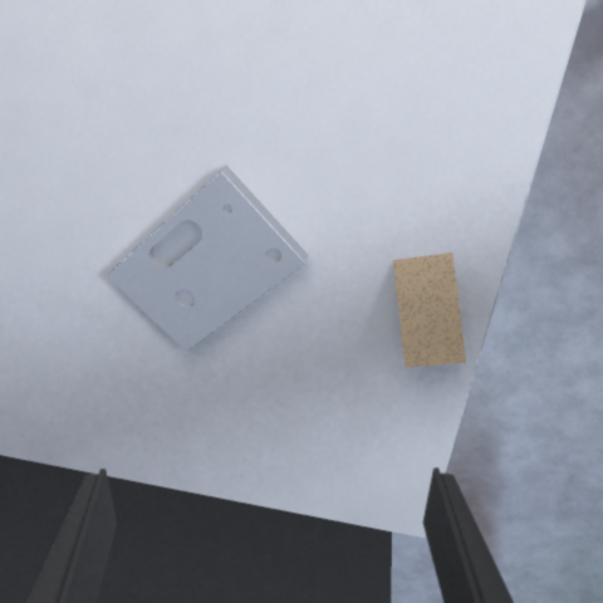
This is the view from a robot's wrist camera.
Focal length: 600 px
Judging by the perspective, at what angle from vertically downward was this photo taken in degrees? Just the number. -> 31
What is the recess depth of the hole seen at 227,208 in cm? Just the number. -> 0.3
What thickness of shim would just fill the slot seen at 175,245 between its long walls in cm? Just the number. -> 1.9
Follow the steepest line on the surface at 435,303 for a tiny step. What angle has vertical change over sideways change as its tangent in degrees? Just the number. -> 36
